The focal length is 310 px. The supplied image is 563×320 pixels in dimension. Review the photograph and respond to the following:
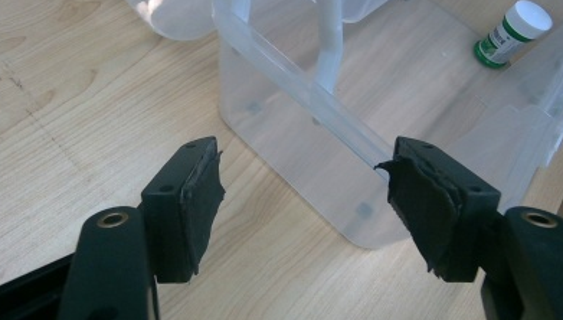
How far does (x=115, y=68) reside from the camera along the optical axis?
0.822 feet

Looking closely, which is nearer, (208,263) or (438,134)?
(208,263)

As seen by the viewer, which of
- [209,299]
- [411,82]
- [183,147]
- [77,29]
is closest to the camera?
[183,147]

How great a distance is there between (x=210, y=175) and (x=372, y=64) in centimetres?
25.7

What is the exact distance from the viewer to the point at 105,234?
0.068m

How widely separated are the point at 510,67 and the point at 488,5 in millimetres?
105

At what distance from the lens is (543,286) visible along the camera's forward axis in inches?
2.05

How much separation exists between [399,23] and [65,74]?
32.4cm

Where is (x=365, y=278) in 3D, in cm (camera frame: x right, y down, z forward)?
(5.8, 8.3, 21.5)

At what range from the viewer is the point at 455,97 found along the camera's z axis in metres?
0.310

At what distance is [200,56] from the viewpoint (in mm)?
271

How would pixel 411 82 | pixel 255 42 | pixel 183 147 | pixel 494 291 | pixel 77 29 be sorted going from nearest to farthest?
pixel 494 291, pixel 183 147, pixel 255 42, pixel 77 29, pixel 411 82

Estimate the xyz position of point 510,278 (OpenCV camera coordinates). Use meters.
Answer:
(0.050, 0.026, 0.067)

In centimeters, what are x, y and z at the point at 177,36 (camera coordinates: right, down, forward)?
(-8.8, -10.4, 26.6)

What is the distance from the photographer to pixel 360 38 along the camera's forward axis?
32.0 centimetres

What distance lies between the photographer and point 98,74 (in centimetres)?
24.6

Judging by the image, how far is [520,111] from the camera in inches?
7.10

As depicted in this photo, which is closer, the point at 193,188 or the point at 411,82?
the point at 193,188

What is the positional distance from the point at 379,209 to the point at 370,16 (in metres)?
0.248

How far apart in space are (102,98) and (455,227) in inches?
9.76

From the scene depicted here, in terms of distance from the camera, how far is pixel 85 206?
0.201 meters

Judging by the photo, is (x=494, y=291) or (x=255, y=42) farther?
(x=255, y=42)

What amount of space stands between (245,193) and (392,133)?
141mm
